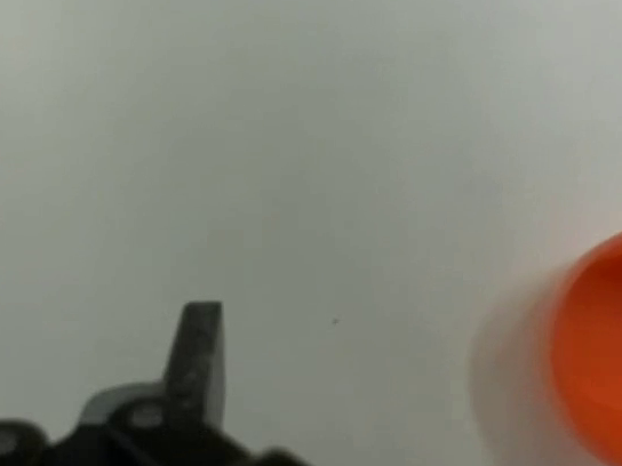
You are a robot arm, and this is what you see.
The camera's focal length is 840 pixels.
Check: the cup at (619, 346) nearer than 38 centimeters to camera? yes
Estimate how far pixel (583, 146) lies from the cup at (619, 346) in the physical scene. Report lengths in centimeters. 5.3 centimeters
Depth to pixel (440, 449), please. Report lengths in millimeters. 229 millimeters
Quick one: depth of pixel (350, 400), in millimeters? 230 millimeters
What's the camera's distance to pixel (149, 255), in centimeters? 23.3 centimeters
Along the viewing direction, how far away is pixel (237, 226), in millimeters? 230 millimeters
